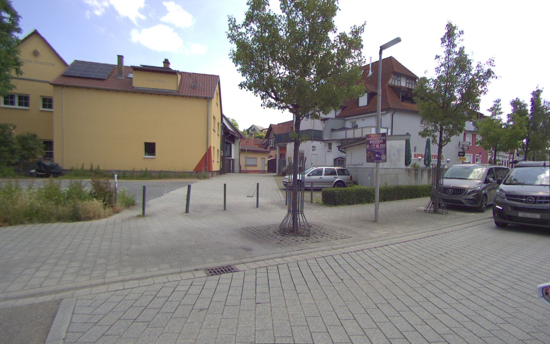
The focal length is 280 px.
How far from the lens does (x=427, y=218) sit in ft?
30.5

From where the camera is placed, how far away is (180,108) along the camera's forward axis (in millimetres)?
23697

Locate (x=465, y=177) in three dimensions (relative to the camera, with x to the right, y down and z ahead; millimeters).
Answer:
(8046, 115, 12055)

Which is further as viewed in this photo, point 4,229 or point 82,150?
point 82,150

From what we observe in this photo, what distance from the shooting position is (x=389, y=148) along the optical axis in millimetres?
15896

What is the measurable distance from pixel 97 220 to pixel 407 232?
8.22m

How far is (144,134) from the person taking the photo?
2304cm

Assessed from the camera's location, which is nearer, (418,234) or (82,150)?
(418,234)

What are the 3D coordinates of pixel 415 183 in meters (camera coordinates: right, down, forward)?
(8.01, 0.52, 16.30)

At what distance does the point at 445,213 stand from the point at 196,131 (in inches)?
771

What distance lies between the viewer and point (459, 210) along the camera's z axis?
11109mm

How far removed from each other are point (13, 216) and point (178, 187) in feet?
27.3

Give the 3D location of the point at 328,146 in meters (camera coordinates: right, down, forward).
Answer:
(5.80, -2.99, 31.90)

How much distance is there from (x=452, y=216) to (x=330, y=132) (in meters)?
23.4

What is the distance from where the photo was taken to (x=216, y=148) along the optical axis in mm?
31365

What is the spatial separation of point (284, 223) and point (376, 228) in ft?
8.14

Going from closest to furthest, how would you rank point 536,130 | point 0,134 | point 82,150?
point 536,130 → point 0,134 → point 82,150

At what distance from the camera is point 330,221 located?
8.25 m

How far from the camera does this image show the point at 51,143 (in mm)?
25743

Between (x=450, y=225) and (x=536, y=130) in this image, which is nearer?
(x=450, y=225)

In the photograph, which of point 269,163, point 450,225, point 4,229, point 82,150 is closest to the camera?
point 4,229

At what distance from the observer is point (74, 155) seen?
21.8 m

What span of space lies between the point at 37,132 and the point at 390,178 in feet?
97.0
